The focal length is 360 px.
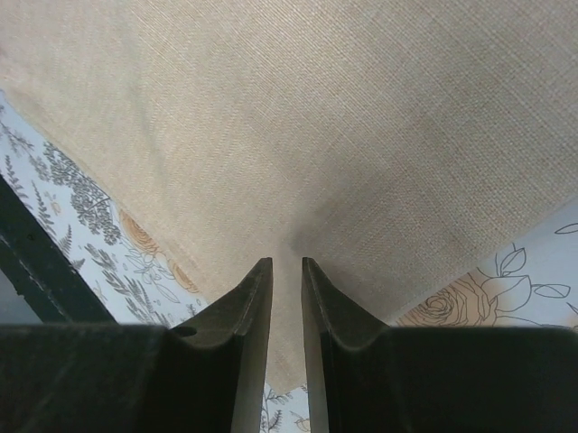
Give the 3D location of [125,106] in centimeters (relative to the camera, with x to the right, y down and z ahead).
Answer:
(-8.5, -5.9, 18.1)

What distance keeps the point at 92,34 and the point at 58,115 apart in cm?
6.1

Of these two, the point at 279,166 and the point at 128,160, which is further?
the point at 128,160

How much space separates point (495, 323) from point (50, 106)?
0.850ft

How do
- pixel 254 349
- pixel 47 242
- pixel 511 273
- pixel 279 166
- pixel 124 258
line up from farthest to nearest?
pixel 47 242, pixel 124 258, pixel 279 166, pixel 511 273, pixel 254 349

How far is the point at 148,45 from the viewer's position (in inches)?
6.30

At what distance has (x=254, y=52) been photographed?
0.137 metres

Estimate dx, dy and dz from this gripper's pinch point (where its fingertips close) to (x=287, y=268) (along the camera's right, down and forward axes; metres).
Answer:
(0.001, 0.004, 0.024)

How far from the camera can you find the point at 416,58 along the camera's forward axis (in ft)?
0.372

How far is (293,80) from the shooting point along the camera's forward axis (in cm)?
13.5

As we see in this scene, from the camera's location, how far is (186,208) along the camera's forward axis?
189 millimetres

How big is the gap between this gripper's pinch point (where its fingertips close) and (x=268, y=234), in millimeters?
26

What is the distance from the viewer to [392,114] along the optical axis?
0.123 m

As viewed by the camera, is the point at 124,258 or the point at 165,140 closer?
the point at 165,140

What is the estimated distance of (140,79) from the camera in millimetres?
170

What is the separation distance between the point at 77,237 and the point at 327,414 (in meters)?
0.258

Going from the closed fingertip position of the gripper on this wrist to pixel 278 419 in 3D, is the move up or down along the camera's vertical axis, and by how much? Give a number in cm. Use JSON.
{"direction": "down", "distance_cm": 11.2}

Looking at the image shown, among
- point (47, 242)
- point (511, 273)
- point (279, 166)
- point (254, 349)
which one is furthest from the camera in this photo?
point (47, 242)

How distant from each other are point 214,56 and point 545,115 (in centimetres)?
12.1

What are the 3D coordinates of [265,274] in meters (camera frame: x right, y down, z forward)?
(-0.008, 0.018, 0.121)

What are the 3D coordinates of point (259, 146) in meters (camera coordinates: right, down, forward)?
(-0.013, -0.032, 0.153)

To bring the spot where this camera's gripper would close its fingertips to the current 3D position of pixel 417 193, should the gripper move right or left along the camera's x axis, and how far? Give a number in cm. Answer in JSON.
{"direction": "right", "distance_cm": 4.8}

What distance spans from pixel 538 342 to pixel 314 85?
0.117m

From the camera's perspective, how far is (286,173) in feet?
0.499

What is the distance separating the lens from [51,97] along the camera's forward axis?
207 mm

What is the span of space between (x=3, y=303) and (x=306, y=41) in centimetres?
45.4

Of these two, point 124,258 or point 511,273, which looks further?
point 124,258
